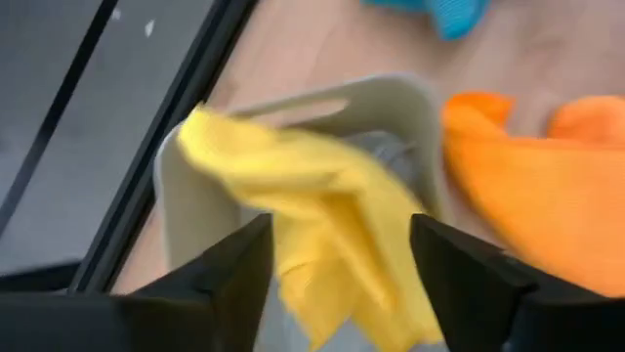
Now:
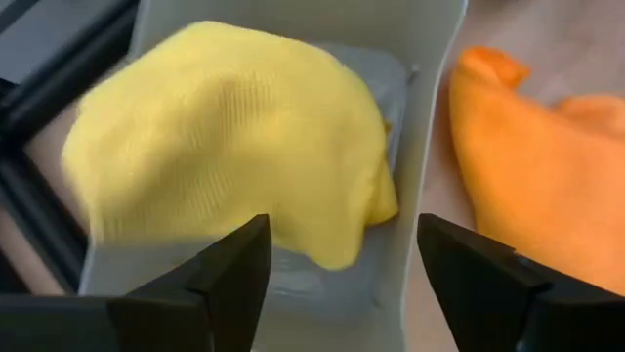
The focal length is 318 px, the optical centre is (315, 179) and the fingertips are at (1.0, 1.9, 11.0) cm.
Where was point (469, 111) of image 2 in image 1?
[472, 167]
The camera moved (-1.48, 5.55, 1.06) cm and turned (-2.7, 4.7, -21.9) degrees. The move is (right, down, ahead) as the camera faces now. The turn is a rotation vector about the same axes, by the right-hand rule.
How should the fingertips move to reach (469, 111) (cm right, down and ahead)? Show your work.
Same point in image 1: (472, 167)
Lens distortion: small
Without the rotation = (472, 167) rotated by (2.7, -4.7, 21.9) degrees = (437, 206)
Parallax in y = 206 - 111 = 95 px
Pixels from centre = 206 - 179 = 27 px
Depth = (focal length * move down - pixels from centre * move ahead) / parallax = (318 * 5.55 - 27 * 1.06) / 95 = (1764.9 - 28.62) / 95 = 1736.28 / 95 = 18.3 cm
Right of the camera = (x - centre x) * depth / focal length = (469 - 315) * 18.3 / 318 = 8.9 cm
Down from the camera = (y - centre y) * depth / focal length = (111 - 179) * 18.3 / 318 = -3.9 cm
Offset = (right, down, depth) - fingertips = (8.9, -3.9, 18.3) - (1.0, 1.9, 11.0) = (7.9, -5.8, 7.3) cm
Would the fingertips close on that exact spot? no
